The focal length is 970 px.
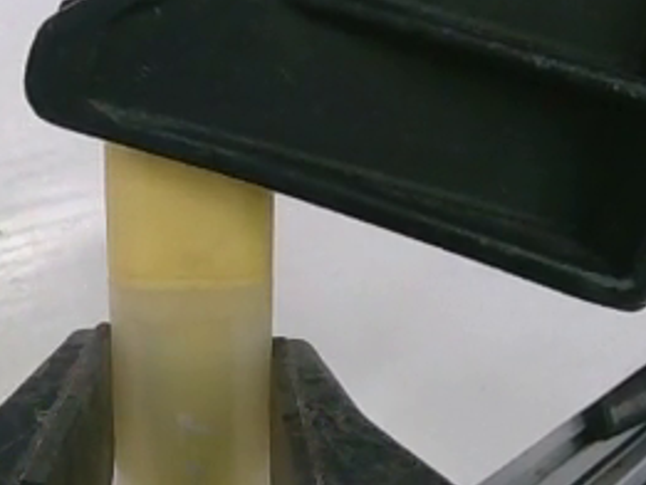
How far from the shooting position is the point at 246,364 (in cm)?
13.8

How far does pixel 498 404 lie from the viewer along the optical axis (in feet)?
1.45

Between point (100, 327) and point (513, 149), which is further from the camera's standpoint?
point (100, 327)

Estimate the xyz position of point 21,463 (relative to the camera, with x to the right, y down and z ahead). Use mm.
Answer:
(-29, 21, 91)

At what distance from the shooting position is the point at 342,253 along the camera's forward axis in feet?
1.32

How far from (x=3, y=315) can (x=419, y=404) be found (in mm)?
184

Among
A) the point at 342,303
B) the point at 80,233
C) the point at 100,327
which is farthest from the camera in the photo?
the point at 342,303

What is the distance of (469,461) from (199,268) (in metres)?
0.31

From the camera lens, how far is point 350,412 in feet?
0.36

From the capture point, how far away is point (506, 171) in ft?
0.40

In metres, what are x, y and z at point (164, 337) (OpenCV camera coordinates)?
(-0.022, 0.013, 0.134)

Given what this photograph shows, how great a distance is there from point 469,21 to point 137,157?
4.6 centimetres

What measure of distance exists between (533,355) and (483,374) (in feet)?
0.12

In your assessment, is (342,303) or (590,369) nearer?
(342,303)

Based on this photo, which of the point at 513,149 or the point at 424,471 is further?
the point at 513,149

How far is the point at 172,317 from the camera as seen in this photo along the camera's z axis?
0.436ft

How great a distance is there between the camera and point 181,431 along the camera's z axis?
0.448 feet

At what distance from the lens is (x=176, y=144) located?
0.12 meters

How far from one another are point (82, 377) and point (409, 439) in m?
0.29

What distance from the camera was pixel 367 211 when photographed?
12.3 centimetres

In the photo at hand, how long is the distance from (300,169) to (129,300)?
0.03m

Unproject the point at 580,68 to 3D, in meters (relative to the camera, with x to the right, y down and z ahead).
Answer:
(0.030, -0.020, 0.116)

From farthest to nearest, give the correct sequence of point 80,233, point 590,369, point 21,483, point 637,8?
point 590,369 > point 80,233 > point 637,8 > point 21,483
